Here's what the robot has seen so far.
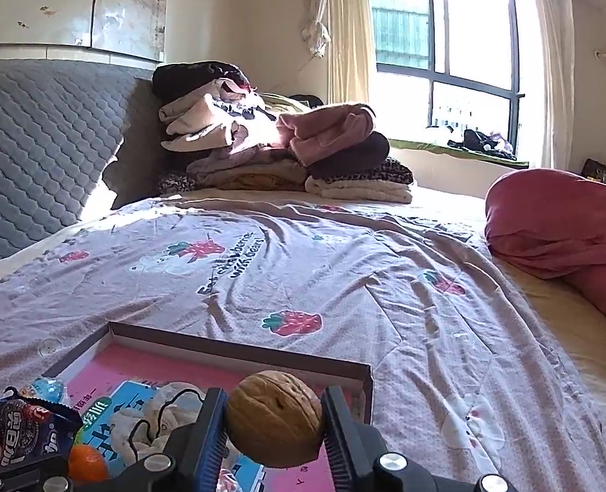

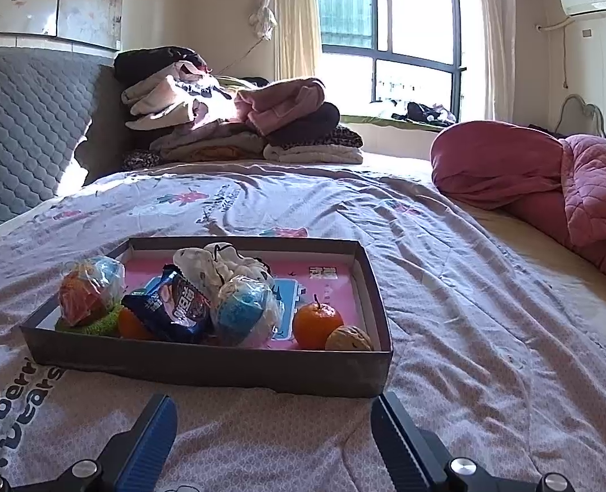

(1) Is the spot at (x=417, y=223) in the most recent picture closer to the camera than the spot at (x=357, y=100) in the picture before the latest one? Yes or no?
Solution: yes
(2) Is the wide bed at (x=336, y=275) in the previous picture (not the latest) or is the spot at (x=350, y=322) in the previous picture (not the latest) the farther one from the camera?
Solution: the wide bed at (x=336, y=275) in the previous picture (not the latest)
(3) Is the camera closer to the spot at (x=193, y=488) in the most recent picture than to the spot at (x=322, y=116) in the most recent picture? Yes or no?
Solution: yes
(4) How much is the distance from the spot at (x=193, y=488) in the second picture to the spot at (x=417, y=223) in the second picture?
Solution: ~55.3 centimeters
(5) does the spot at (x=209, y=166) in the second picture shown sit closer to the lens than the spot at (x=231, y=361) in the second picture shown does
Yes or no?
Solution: no
